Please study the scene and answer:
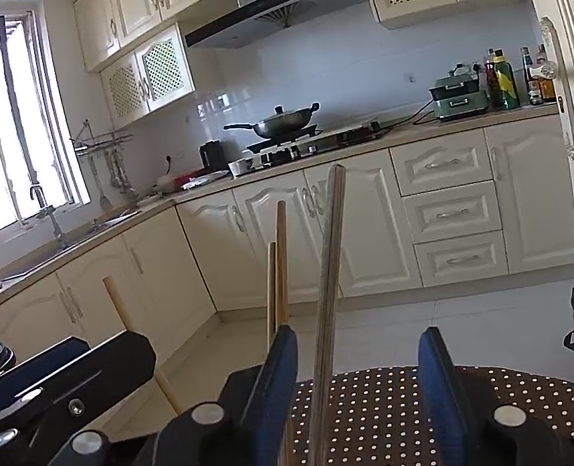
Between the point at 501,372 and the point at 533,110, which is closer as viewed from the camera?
the point at 501,372

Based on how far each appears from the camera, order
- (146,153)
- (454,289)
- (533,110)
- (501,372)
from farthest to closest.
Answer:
(146,153), (454,289), (533,110), (501,372)

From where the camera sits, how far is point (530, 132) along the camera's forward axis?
54.33 inches

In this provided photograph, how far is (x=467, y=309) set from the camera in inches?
64.46

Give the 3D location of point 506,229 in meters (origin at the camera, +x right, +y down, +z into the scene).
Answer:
(0.912, -0.015, 1.566)

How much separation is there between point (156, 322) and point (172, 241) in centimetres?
43.9

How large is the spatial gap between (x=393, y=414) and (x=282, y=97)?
2195 millimetres

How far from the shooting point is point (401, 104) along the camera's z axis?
2064 mm

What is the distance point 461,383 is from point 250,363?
185.4 cm

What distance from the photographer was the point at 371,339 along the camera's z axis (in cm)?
170.3

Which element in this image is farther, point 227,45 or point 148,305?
point 227,45

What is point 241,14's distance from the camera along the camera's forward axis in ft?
5.897

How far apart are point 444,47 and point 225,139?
139.9 cm

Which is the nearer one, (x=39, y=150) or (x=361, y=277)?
(x=361, y=277)

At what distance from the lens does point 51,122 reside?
2187mm

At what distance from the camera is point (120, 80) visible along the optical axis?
2420 millimetres

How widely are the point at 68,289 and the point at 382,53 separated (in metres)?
1.878

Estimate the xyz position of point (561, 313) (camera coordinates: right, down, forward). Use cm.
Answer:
(104.4, 31.9, 132.0)

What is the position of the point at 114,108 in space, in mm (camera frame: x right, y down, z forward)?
(-1178, -811, 2512)

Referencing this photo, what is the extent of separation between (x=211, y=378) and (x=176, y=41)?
181.0 cm

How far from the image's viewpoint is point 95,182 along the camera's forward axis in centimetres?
238.5

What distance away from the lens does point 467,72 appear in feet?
5.434

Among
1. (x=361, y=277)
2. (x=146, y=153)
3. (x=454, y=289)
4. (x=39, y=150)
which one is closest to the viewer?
(x=454, y=289)
